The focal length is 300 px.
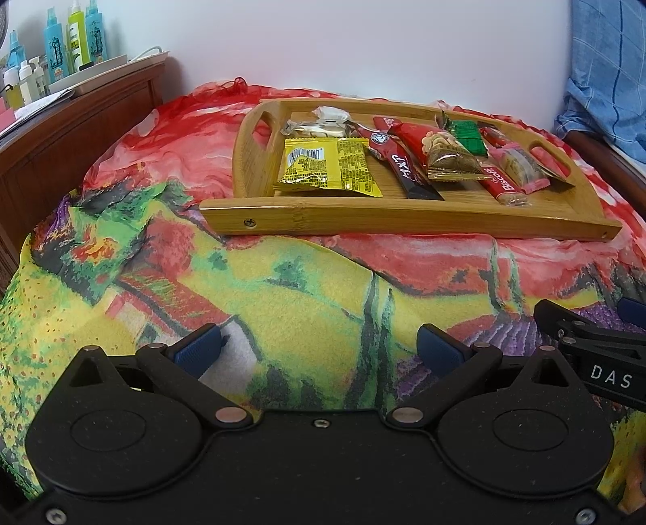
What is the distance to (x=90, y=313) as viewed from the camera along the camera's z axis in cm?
15.5

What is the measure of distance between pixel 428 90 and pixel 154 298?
66.0 cm

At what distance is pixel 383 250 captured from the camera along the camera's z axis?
0.187 metres

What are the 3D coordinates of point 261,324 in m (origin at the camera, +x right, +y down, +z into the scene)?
(-0.032, 0.037, 0.155)

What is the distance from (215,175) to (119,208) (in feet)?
0.323

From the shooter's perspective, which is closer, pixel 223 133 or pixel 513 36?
pixel 223 133

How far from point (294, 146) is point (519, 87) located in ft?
2.108

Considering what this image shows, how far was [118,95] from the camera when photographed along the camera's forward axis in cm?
37.1

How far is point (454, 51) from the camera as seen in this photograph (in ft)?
1.637

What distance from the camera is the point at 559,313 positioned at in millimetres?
131

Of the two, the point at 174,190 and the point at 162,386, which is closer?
the point at 162,386

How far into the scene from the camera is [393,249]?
7.39 inches

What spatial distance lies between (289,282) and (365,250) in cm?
5.1

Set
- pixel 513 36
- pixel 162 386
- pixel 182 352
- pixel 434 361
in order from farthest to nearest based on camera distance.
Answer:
pixel 513 36 → pixel 434 361 → pixel 182 352 → pixel 162 386

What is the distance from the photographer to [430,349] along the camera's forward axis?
0.121m

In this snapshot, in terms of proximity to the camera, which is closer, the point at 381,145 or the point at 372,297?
the point at 372,297

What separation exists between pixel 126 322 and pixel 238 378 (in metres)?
0.082

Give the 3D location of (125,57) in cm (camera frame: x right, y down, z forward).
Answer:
(-36.0, -36.3, 37.6)

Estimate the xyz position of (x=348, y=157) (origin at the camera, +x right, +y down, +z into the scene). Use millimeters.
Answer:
(21, -76, 228)

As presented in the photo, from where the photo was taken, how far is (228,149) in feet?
0.979

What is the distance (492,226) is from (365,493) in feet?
0.644

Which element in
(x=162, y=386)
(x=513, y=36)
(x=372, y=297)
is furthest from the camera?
(x=513, y=36)

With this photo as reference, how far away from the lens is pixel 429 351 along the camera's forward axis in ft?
0.401
